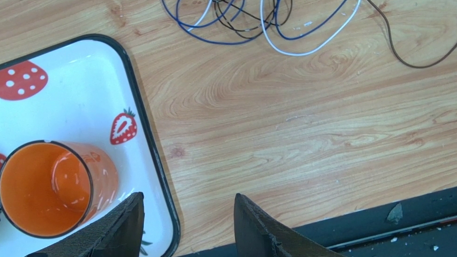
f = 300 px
Q: fingertips—the orange cup seen at <57, 179> distance?
A: Roughly 246 mm
Q: Relative to my fingertips, how far to the side is the strawberry-print tray seen at <60, 96>?
A: Left by 150 mm
Q: Along the approach direction, how far must the gripper still advance to reach the strawberry-print tray seen at <60, 96>?
A: Roughly 200 mm
